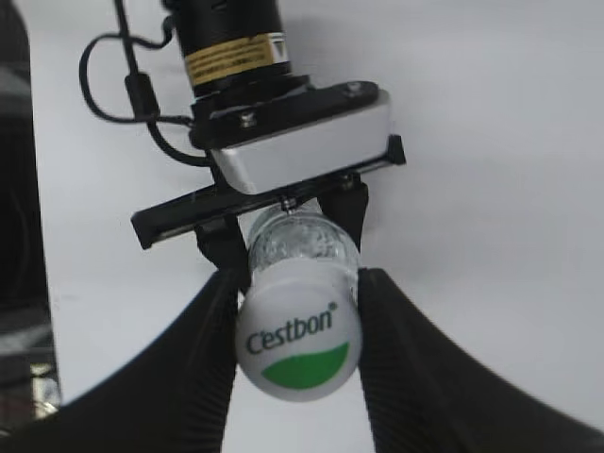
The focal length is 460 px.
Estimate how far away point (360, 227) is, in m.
0.266
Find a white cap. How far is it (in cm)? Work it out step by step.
Location: (299, 344)
Edges: (299, 259), (299, 401)
Size in pixels = 401 - 259 = 142 px
Physical size ~ 3.2 cm
Depth = focal length * physical size / size in pixels = 460 * 3.2 / 142 = 10.4 cm
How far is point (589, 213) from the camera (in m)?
0.356
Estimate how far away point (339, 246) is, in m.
0.231
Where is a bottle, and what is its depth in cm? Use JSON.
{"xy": [302, 241], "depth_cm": 22.8}
